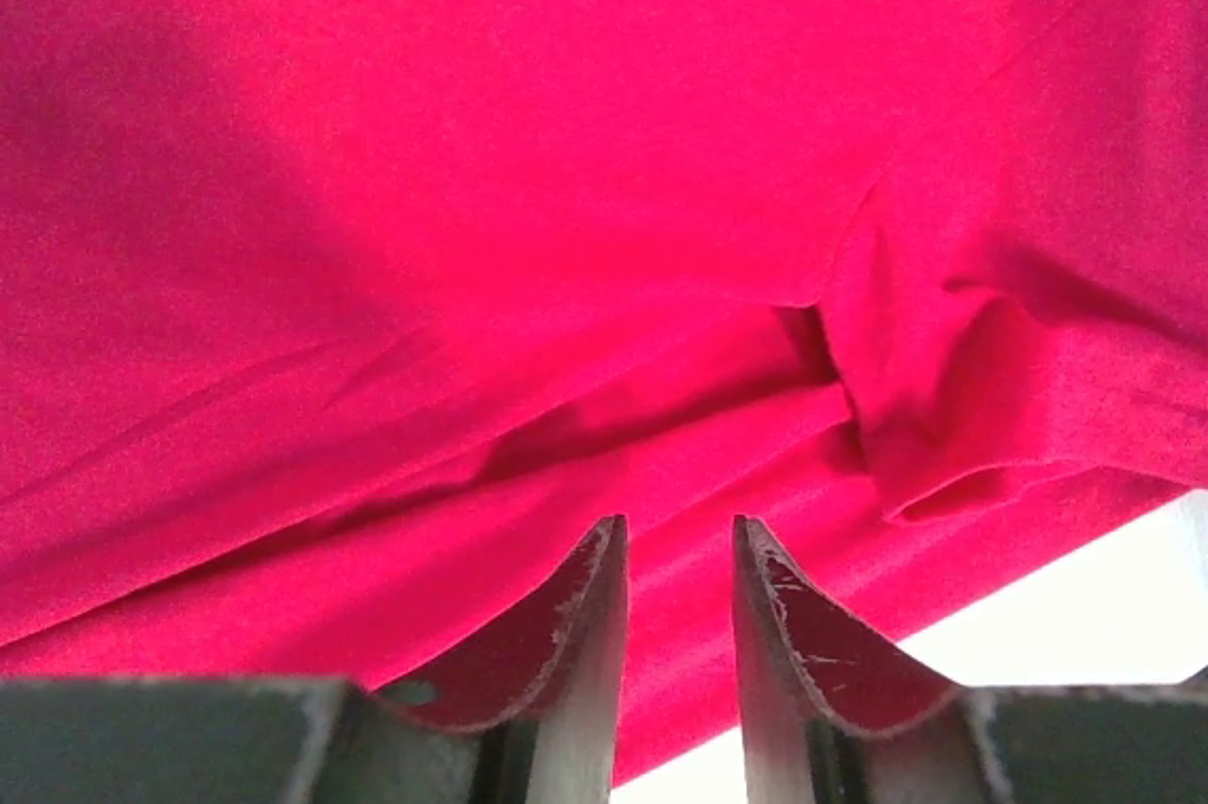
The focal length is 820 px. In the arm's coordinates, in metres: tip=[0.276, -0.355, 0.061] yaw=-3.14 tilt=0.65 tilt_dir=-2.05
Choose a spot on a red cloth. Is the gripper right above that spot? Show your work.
Red cloth: pixel (432, 247)
Where the gripper would land: (626, 468)
Gap right in the image ≈ -0.036 m
Gap up in the image ≈ 0.048 m
Image right, in the arm's axes = (cos(yaw), sin(yaw)) = (cos(-3.14), sin(-3.14)) = (-1.000, -0.002)
Image up, in the arm's axes = (-sin(yaw), cos(yaw)) = (0.002, -1.000)
Move = gap right · image right + gap up · image up = -0.036 · (-1.000, -0.002) + 0.048 · (0.002, -1.000) = (0.036, -0.048) m
New position = tip + move = (0.276, -0.355) + (0.036, -0.048) = (0.312, -0.403) m
Length of the move = √(0.036² + (-0.048)²) = 0.060 m
Lined up (within 0.02 m)? 0.060 ≥ 0.02, so no
